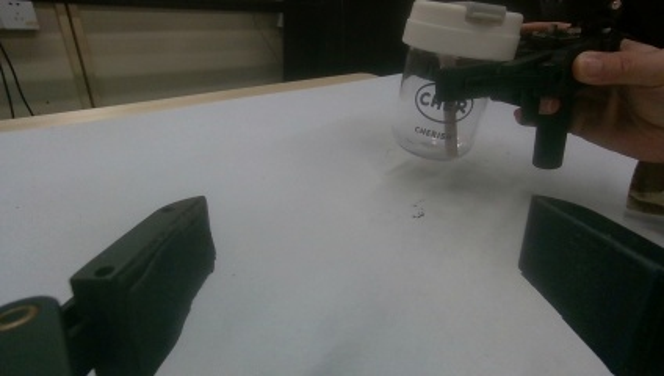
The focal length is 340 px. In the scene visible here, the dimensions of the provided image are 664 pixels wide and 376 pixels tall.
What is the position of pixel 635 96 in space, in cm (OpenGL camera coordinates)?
(21.7, 6.5, -24.0)

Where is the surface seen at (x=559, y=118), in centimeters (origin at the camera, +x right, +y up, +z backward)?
(18.3, 5.5, -26.9)

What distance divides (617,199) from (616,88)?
129 mm

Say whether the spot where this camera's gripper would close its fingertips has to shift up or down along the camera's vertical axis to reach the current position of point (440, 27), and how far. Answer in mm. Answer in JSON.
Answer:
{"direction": "up", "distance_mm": 116}

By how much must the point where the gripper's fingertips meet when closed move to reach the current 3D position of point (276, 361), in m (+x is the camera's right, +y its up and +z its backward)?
(-0.035, -0.071, -0.039)

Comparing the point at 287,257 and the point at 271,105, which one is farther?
the point at 271,105

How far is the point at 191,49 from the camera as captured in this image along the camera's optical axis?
4.926 ft

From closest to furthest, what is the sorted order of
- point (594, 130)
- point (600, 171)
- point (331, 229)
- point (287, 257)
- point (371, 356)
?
point (371, 356) → point (287, 257) → point (331, 229) → point (594, 130) → point (600, 171)

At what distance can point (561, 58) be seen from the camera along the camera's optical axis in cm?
21.8

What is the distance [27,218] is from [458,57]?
0.992ft

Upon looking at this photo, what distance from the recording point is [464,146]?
0.277 m

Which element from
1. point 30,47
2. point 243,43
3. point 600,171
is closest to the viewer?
point 600,171

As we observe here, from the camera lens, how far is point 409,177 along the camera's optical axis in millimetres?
317

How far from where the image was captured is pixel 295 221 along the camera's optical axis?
24.0 centimetres

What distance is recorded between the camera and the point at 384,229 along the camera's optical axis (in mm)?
244

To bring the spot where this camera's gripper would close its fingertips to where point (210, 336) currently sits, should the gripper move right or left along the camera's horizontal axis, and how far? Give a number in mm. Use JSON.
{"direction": "left", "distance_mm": 67}

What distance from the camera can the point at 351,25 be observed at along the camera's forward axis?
3.836 feet

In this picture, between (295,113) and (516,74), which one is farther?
(295,113)

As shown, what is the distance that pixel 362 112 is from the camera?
0.462 metres

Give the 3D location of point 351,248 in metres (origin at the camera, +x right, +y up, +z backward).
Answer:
(0.014, -0.040, -0.223)

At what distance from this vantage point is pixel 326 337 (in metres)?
0.164

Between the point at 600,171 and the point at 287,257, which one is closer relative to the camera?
the point at 287,257

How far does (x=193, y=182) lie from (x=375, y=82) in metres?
0.440

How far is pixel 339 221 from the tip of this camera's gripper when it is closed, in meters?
0.135

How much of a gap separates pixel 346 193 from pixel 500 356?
0.508ft

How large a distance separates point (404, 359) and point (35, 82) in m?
1.478

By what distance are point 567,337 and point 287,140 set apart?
0.919 ft
